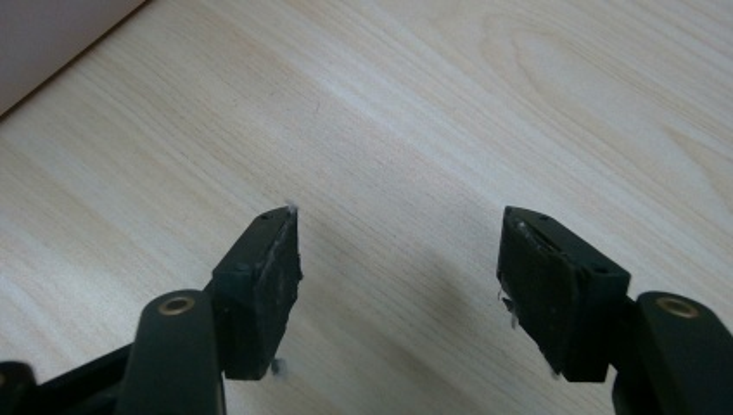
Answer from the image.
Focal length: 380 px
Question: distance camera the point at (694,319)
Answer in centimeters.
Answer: Close to 6.1 centimeters.

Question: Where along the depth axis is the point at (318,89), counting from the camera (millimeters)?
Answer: 138 millimeters.

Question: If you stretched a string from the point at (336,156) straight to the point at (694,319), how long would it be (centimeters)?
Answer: Just about 10.1 centimeters.

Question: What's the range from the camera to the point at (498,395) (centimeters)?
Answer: The camera is 11.3 centimeters from the point at (498,395).

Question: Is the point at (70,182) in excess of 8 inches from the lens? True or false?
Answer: False

